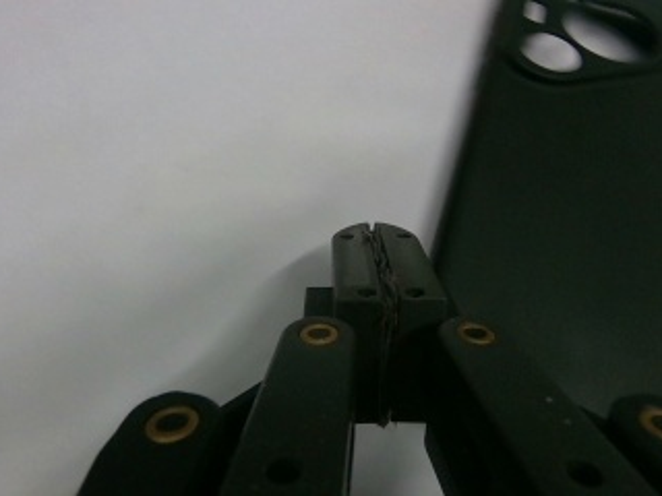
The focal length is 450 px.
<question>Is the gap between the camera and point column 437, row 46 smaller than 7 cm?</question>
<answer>No</answer>
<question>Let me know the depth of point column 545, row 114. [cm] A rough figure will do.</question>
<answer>13 cm</answer>
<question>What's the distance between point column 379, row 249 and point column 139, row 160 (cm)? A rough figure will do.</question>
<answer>8 cm</answer>
